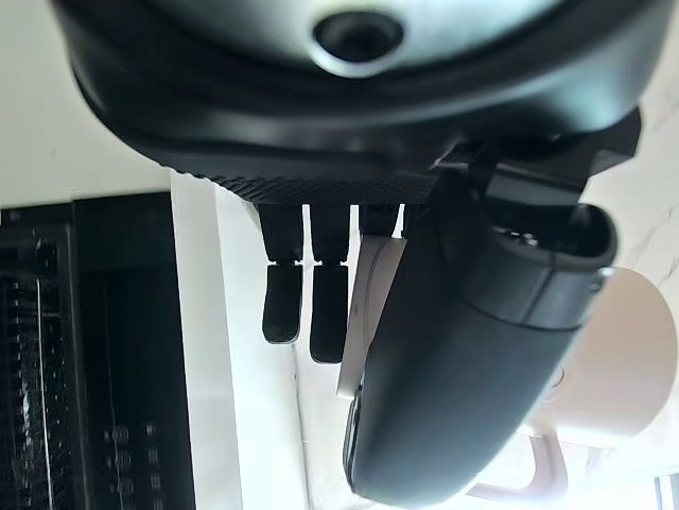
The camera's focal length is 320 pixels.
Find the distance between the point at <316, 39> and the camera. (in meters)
0.045 meters
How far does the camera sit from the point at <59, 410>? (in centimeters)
30.6 centimeters
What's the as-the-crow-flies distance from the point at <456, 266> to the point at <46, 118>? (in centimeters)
46.9 centimeters
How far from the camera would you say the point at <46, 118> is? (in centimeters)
33.5 centimeters
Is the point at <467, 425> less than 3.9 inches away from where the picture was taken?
yes
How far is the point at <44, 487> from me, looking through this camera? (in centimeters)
29.7 centimeters
